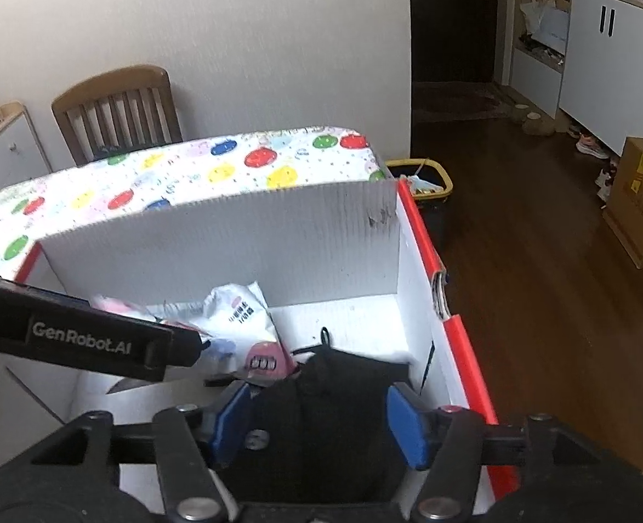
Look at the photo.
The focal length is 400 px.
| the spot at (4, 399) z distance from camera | 18.9 centimeters |
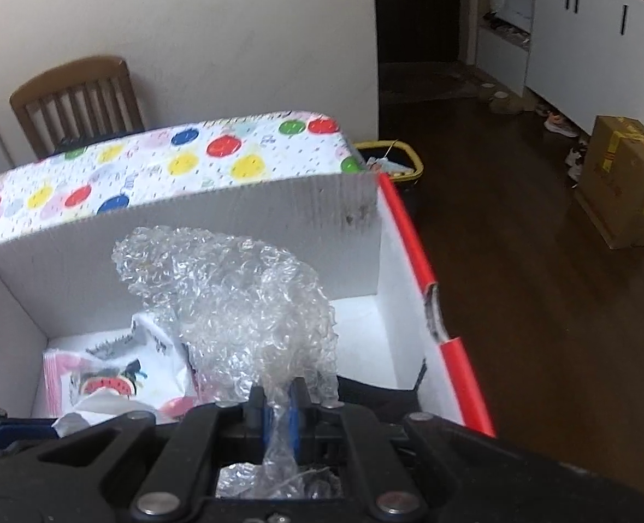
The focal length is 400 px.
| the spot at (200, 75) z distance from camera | 109.0 centimeters |
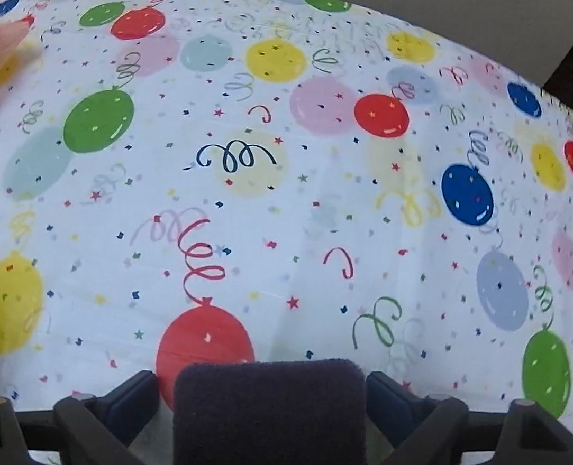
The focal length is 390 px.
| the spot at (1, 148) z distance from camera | 19.3 centimeters |
